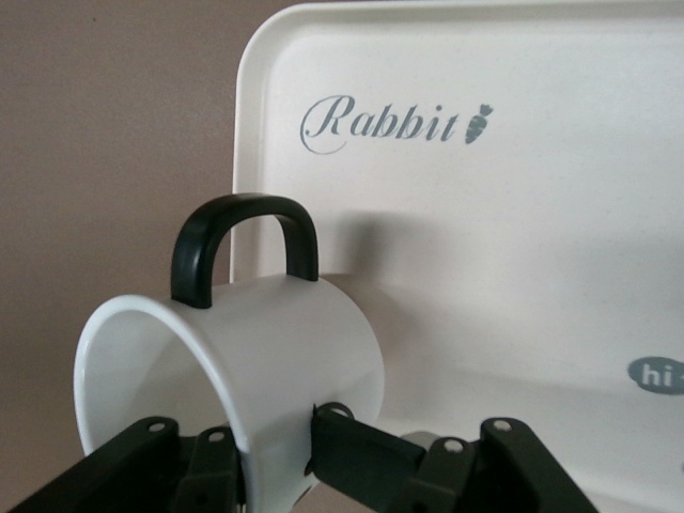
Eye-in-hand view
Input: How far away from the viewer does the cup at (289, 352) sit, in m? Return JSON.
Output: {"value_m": 0.131}
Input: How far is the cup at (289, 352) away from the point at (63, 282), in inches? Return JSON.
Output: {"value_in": 8.6}
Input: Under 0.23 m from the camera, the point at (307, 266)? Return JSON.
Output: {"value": true}
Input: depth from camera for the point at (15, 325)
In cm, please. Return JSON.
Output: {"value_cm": 29.4}
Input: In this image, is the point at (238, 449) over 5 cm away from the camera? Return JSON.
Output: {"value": true}
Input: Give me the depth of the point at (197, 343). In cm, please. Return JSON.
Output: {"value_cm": 11.3}
